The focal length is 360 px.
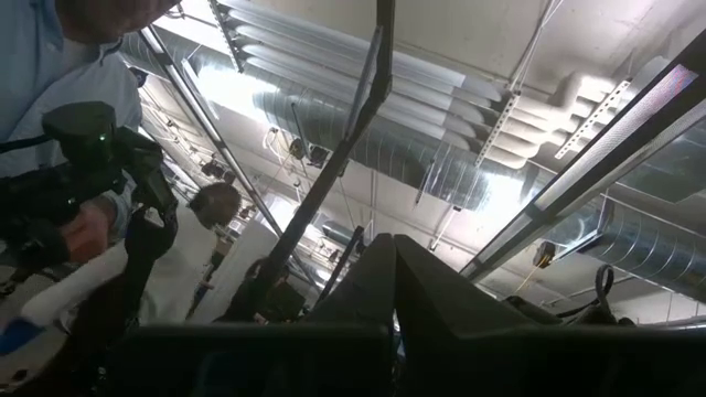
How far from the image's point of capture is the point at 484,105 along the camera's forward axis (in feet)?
7.232

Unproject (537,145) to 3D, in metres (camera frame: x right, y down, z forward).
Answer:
(1.170, -0.326, 2.234)

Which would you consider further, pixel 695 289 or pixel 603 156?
pixel 695 289

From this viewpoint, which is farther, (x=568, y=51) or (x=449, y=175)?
(x=449, y=175)

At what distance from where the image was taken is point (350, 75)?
251.1 centimetres

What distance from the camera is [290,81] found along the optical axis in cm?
288.1

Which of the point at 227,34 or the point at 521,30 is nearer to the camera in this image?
the point at 521,30

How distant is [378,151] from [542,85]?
4.085 ft

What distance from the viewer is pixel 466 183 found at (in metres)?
2.726

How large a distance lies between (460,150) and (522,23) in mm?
992

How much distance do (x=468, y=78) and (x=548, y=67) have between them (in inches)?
16.59

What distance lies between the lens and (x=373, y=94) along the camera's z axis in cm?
97.5

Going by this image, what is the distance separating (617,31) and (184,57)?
310.8 cm

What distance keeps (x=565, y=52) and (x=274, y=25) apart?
1.778 m

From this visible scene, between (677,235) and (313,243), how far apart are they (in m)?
3.856

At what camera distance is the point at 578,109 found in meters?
2.005

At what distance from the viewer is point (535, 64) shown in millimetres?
1937

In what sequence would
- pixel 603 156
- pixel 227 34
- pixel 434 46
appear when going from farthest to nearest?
pixel 227 34
pixel 434 46
pixel 603 156

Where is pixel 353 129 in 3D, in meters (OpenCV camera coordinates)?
(0.006, -0.191, 1.016)

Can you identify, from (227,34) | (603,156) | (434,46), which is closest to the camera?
(603,156)

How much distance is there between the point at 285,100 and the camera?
299.8 cm

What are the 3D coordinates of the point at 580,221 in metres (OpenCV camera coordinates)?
(1.667, 0.176, 2.578)

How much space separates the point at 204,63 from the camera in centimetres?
311.0
